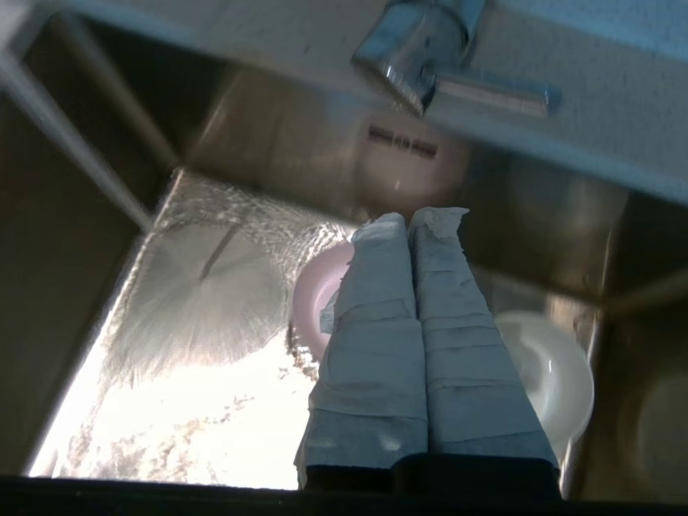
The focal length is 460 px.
how far away is the spot at <653, 40> from the camera in this shot
Roughly is fine.
Around 28 cm.
Please tell me the depth of the white bowl at <550, 373> as seen from the camera. Roughly is fine.
Around 42 cm.
Based on this photo, what's the distance between the white bowl at <550, 373> and the spot at <340, 22>? Roughly is fine.
Around 35 cm.
Kindly provide the distance between the spot at <529, 127> and the spot at <655, 303>. Roughly is fine.
Around 22 cm.
The spot at <641, 156> or the spot at <655, 303>: which one is farther away from the camera?
The spot at <655, 303>.
How far away from the viewer does the spot at <598, 166> sit? Roughly is fine.
Around 27 cm.
